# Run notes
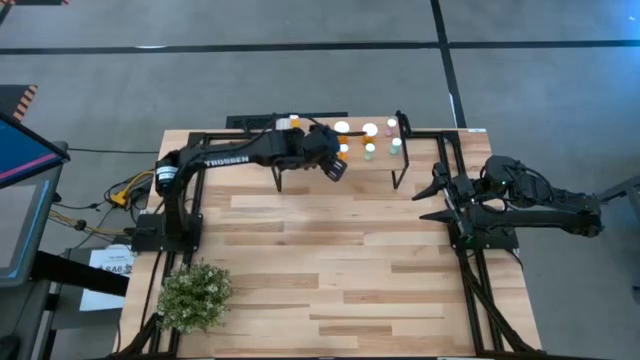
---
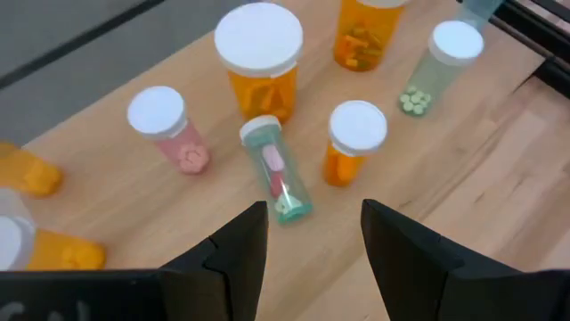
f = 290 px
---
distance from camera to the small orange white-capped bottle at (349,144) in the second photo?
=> 12.9 cm
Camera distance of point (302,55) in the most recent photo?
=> 22.4 cm
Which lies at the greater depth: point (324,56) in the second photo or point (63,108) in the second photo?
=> point (63,108) in the second photo
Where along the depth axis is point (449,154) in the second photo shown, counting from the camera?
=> 19.3 cm
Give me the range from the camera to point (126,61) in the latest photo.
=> 143.8 cm
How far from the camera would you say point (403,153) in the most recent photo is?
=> 19.3 cm
